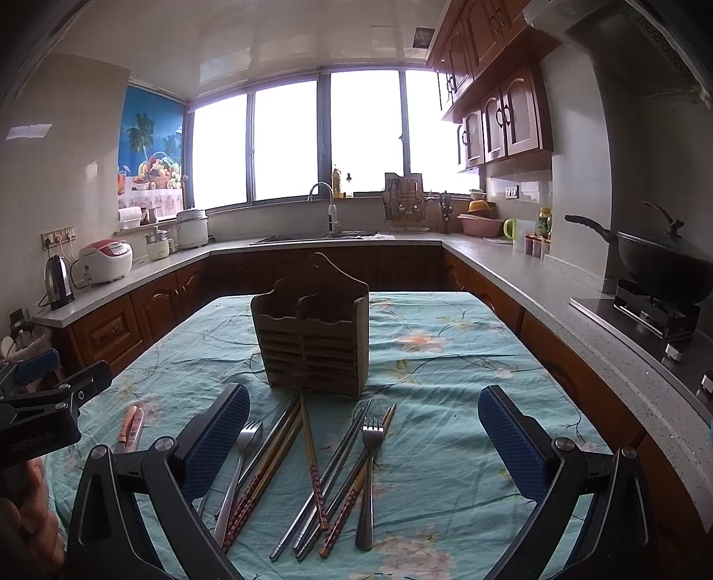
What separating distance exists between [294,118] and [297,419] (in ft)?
7.689

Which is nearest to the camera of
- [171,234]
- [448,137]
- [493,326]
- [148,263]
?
[493,326]

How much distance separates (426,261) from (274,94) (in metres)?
1.948

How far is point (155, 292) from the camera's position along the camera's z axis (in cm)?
106.0

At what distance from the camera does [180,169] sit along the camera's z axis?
6.130 feet

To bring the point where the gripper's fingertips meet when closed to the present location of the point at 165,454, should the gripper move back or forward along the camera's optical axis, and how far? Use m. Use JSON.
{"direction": "back", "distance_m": 0.076}

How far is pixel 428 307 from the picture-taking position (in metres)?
0.653

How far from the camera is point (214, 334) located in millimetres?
540

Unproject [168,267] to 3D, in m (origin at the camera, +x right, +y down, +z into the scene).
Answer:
(-0.996, -0.195, 1.150)

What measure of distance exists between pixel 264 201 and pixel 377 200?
92.9cm

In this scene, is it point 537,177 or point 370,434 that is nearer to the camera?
point 370,434

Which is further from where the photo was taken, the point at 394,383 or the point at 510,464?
the point at 394,383

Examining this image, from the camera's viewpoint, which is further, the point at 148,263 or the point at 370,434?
the point at 148,263

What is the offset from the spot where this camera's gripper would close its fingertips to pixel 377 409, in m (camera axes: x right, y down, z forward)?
(0.019, 0.097, 0.206)

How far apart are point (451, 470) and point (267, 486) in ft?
0.616

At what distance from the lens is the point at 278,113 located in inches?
72.24

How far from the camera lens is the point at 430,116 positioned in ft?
5.896

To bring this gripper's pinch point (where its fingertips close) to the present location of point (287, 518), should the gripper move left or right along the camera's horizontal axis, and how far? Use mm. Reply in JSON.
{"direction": "left", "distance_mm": 69}

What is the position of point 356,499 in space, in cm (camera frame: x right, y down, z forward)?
(-0.6, 18.1, 21.1)

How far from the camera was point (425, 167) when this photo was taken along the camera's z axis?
195.9 cm

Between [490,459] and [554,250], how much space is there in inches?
36.26

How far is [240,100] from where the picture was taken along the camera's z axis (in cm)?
176.0

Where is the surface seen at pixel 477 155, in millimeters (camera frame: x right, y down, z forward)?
(697, -911, 1383)

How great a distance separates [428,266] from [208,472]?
1.516 m

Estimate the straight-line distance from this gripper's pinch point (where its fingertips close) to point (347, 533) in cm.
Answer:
16.6

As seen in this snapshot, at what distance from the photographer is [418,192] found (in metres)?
1.709

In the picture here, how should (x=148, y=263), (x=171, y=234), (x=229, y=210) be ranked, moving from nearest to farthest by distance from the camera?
(x=148, y=263) < (x=171, y=234) < (x=229, y=210)
